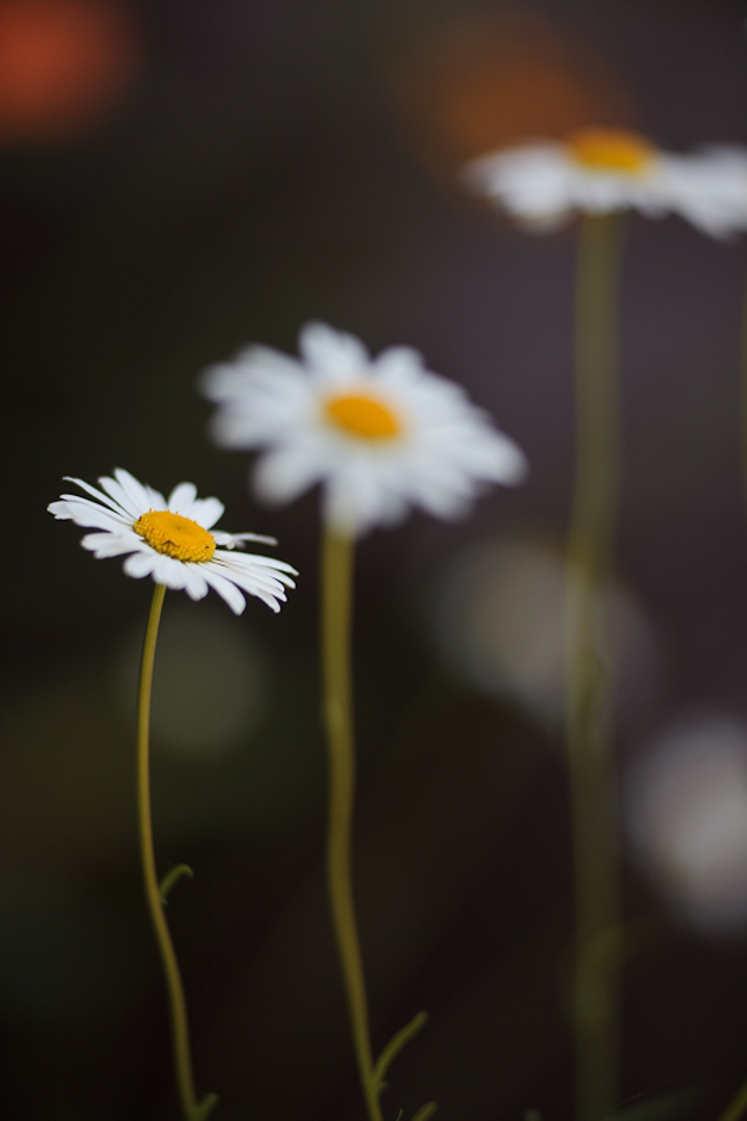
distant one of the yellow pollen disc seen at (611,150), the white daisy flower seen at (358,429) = yellow pollen disc
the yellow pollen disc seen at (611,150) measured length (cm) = 1.4
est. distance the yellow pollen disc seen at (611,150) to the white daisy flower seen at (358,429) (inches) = 2.9
